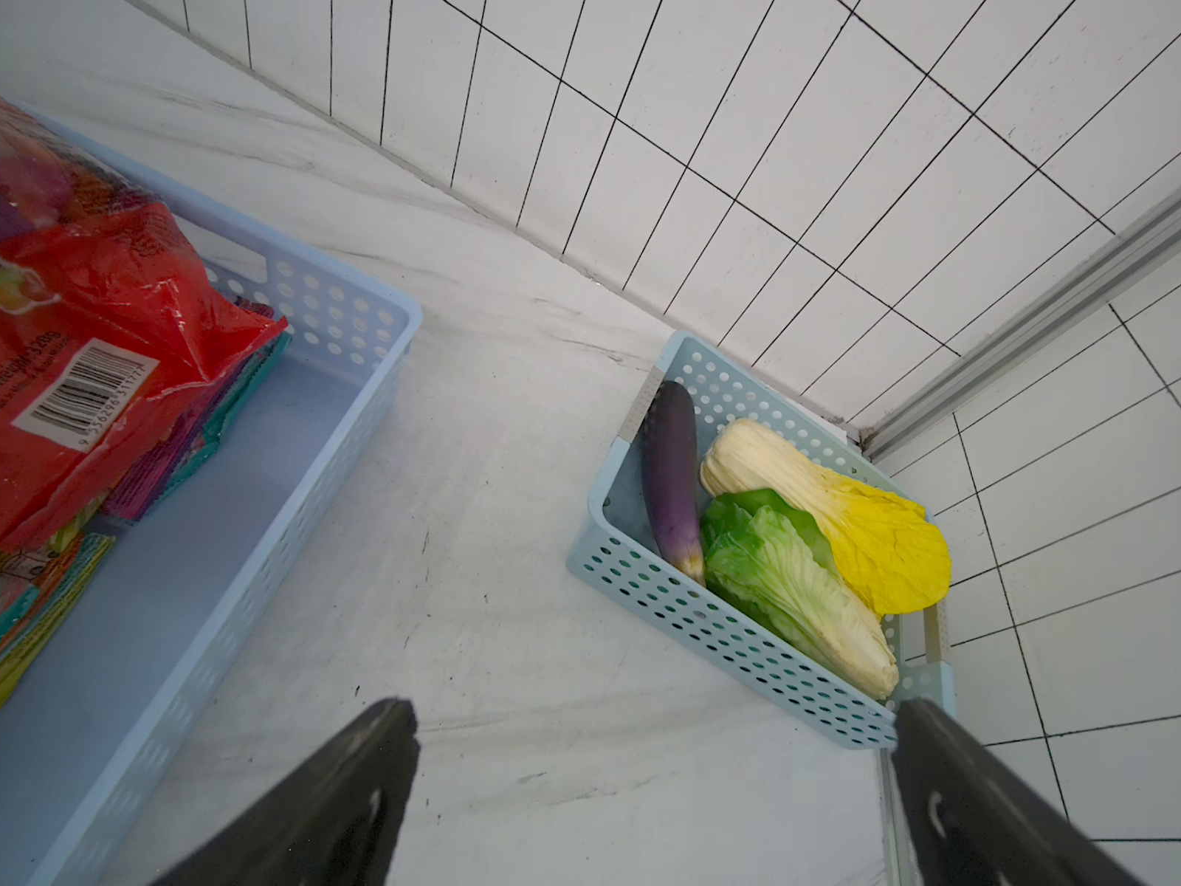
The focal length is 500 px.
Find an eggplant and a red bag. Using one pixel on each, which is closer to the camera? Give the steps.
Eggplant: at (672, 444), depth ≈ 39.9 cm
Red bag: at (101, 327), depth ≈ 21.8 cm
Comparison: 21.8 < 39.9
Answer: red bag
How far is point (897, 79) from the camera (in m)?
0.41
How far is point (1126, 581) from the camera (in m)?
0.37
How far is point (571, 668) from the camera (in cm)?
32.4
